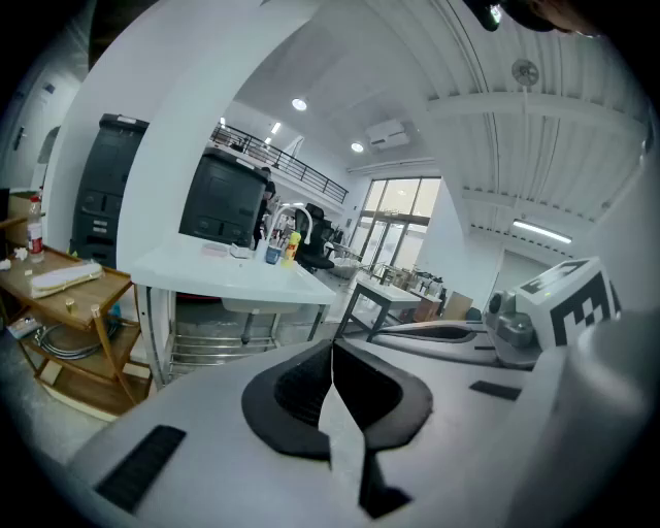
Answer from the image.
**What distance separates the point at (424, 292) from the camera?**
Approximately 2.12 meters.

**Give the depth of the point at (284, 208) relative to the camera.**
Approximately 0.77 meters.

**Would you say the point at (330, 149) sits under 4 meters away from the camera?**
No.

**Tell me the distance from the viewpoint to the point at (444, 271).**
Approximately 3.85 meters.

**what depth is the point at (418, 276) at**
Approximately 4.02 meters.

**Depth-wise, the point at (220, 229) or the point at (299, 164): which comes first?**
The point at (220, 229).

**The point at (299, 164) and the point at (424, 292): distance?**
Approximately 6.17 meters.

